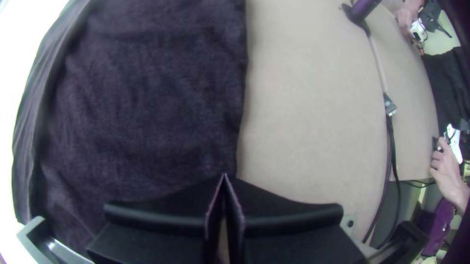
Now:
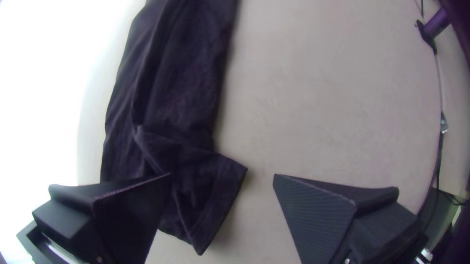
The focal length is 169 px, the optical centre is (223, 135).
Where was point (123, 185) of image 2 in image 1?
on the gripper
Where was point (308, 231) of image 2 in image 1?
on the gripper
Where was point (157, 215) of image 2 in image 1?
on the gripper
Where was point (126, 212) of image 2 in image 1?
on the gripper
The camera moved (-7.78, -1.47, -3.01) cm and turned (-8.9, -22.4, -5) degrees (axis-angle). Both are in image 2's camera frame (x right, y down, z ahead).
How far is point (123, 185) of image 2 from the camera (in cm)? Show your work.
Same point in image 1: it moves with the camera, so can't triangulate
Depth ~ 6.1 cm
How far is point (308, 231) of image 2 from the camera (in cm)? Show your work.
Same point in image 1: it moves with the camera, so can't triangulate
Depth ~ 6.3 cm
